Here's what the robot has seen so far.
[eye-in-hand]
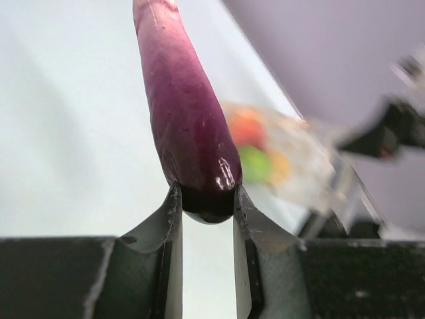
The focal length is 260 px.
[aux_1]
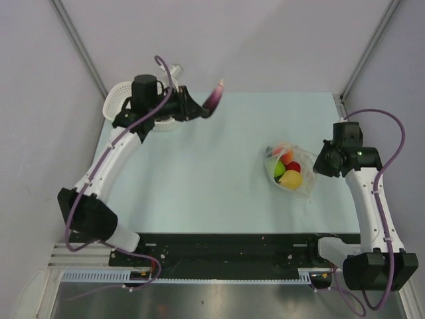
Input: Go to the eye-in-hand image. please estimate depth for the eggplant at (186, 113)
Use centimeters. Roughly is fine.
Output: 14 cm
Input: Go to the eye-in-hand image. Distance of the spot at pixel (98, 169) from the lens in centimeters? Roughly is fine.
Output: 42 cm
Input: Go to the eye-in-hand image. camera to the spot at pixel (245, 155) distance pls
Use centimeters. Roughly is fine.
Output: 51 cm
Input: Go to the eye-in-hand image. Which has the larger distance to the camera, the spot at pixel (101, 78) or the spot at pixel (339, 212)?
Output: the spot at pixel (339, 212)
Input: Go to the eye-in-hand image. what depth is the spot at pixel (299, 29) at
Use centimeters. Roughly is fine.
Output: 72 cm
